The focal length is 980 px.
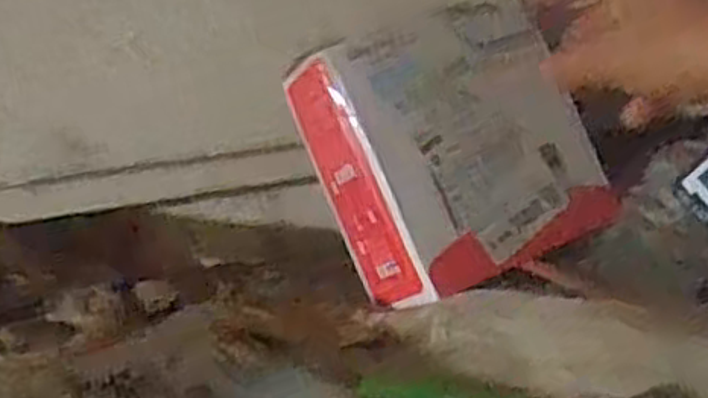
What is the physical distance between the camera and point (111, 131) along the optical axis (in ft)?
2.06

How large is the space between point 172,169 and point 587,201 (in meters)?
0.27

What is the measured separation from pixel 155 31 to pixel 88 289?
16.6 cm

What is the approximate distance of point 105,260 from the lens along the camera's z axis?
63.1 cm

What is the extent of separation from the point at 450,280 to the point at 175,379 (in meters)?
0.16

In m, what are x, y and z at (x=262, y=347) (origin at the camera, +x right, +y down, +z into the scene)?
(-0.052, 0.084, 0.556)

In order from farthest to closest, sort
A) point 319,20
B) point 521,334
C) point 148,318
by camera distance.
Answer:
point 319,20
point 148,318
point 521,334

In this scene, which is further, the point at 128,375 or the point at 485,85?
the point at 485,85

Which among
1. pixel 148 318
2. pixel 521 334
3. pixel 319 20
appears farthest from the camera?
pixel 319 20

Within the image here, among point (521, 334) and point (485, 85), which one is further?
point (485, 85)

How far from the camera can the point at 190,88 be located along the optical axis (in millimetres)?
644

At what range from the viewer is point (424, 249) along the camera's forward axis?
1.815ft

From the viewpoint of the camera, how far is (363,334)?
55.1cm

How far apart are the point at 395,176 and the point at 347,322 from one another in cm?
8.8

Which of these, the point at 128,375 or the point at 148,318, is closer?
the point at 128,375

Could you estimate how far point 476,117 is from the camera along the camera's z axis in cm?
59.3

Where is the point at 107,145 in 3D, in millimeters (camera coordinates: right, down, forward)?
(-154, -33, 630)

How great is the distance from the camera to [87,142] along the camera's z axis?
625mm

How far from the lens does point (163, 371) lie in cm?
54.5

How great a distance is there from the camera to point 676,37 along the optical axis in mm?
430

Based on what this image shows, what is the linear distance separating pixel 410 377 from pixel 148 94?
0.25 metres

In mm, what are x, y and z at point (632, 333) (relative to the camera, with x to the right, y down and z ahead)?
(143, 69, 490)

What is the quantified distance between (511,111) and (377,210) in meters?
0.11
